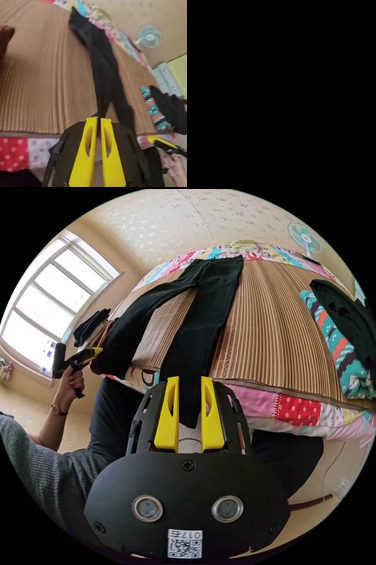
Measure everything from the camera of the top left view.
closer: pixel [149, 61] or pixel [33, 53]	pixel [33, 53]
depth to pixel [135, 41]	185.1 centimeters
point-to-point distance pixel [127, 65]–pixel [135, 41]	127.4 centimeters
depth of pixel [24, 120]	22.2 centimeters
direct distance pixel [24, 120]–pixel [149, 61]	279.7 centimeters
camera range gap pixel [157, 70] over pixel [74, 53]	196.7 centimeters
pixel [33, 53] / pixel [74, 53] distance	19.4 centimeters
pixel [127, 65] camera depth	91.8 centimeters
